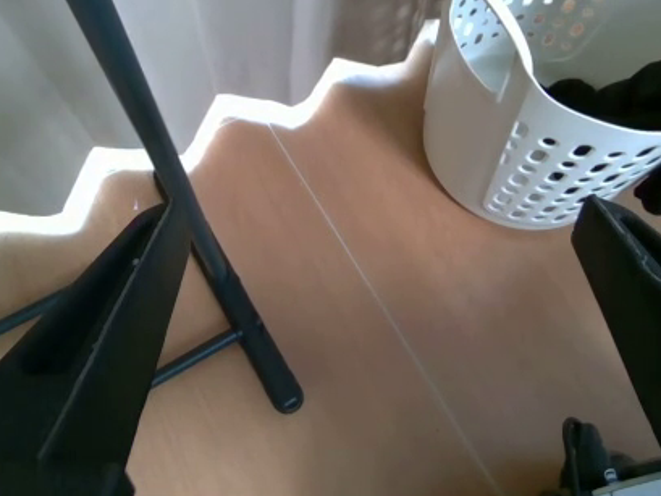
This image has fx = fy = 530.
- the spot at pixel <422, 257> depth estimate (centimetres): 78
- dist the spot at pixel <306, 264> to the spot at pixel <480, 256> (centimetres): 26
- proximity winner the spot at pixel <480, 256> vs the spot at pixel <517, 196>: spot at pixel <517, 196>
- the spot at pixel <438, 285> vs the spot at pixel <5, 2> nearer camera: spot at pixel <5, 2>
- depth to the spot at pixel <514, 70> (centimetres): 47
